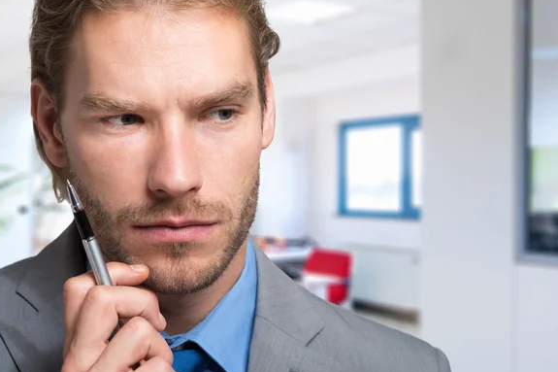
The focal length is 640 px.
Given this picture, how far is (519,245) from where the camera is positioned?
9.23 ft

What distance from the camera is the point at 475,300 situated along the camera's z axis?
2.96 metres

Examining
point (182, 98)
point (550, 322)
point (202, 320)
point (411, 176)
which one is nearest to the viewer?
point (182, 98)

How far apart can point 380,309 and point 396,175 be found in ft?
5.32

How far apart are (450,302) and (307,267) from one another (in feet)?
13.0

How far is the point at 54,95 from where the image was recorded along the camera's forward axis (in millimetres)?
992

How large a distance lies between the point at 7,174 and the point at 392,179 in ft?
18.8

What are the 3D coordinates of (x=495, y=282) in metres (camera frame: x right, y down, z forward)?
(0.98, 0.43, 2.88)

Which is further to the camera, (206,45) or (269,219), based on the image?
(269,219)

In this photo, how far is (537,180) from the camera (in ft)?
9.18

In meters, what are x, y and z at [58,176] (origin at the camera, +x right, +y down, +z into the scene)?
(-0.40, -0.02, 1.17)

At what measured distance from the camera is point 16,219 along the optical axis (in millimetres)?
9505

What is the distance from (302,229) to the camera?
8.81 meters

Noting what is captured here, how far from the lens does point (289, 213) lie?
8.69 m

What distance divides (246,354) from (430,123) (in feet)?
7.62

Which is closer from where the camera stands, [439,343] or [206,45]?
[206,45]

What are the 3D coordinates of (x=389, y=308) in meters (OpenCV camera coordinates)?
(1.29, 1.42, 7.41)

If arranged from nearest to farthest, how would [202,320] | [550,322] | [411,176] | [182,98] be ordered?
1. [182,98]
2. [202,320]
3. [550,322]
4. [411,176]

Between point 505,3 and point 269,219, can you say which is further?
point 269,219

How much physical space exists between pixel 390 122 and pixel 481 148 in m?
4.84

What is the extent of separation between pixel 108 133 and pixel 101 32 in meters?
0.15

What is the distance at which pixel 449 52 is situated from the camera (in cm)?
303

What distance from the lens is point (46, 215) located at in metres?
9.85
